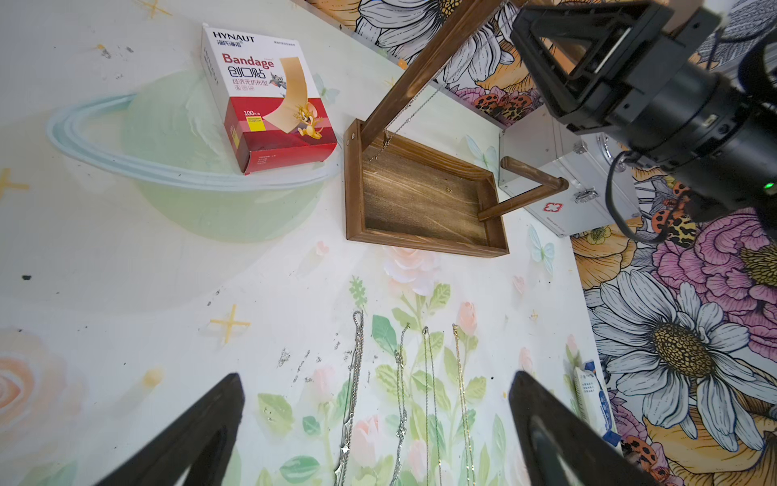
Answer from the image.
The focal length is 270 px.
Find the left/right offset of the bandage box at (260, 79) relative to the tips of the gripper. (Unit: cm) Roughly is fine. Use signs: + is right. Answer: -13
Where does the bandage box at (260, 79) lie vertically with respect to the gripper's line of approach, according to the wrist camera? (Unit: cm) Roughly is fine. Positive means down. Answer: -9
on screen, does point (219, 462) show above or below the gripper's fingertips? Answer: below
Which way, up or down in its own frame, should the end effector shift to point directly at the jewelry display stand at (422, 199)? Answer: down
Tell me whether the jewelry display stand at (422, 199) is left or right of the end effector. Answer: right
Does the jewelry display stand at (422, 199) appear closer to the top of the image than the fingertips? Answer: yes
